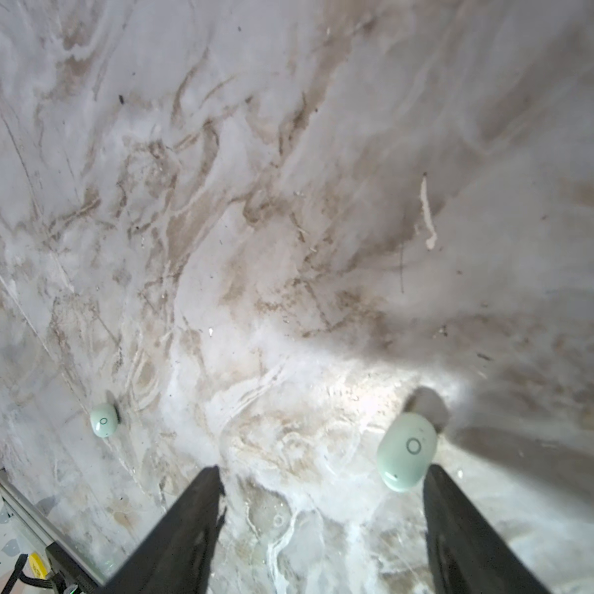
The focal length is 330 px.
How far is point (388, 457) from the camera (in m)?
0.106
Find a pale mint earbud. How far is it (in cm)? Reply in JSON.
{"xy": [410, 440], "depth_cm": 10.6}
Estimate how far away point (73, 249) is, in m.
0.215
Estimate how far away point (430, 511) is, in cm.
8.7
